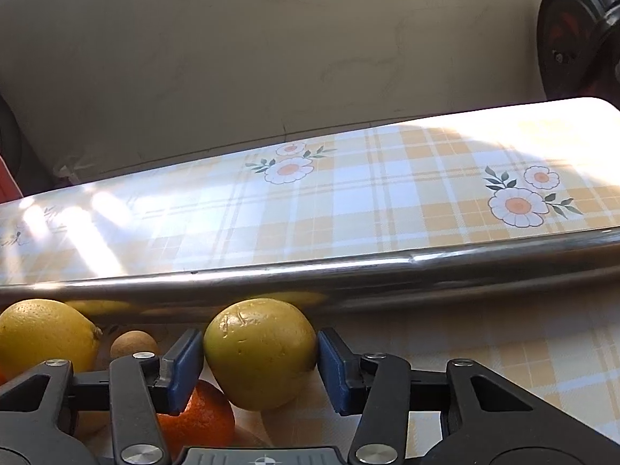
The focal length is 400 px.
- Suppose a tracker confused the two and placed the yellow citrus at the tangerine @ (199, 419)'s location. In the image, is its error toward the right or left?
- Right
- Would the left-right distance between the yellow citrus and the tangerine @ (199, 419) start shrinking if the yellow citrus rolled toward the right of the picture?
- Yes
- Taking the top-left corner as the origin, which would have the minimum y pixel coordinate, the tangerine @ (199, 419) or the yellow citrus?
- The yellow citrus
